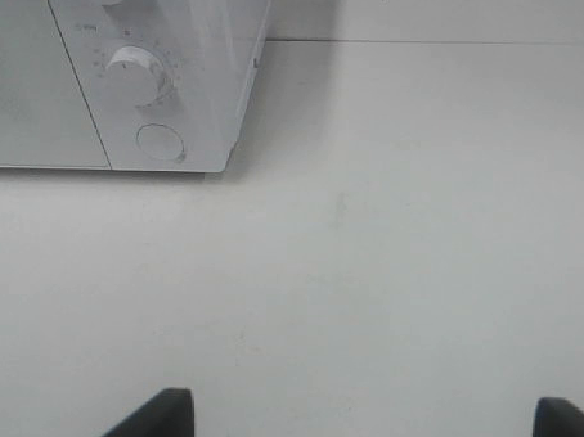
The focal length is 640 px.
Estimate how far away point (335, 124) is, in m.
0.590
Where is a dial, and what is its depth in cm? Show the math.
Location: (139, 81)
Edges: (110, 88), (162, 62)
Size in pixels = √((162 − 110)² + (88 − 62)²) = 58 px
Real size ≈ 4.0 cm
Distance from the camera = focal length × real size ÷ size in pixels = 640 × 4.0 ÷ 58 = 44.1 cm
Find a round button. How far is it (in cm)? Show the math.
Location: (158, 140)
Edges: (136, 142), (182, 142)
Size in pixels = 182 − 136 = 46 px
Real size ≈ 3.5 cm
Distance from the camera = focal length × real size ÷ size in pixels = 640 × 3.5 ÷ 46 = 48.7 cm
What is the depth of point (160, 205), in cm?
52.2
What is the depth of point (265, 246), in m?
0.488
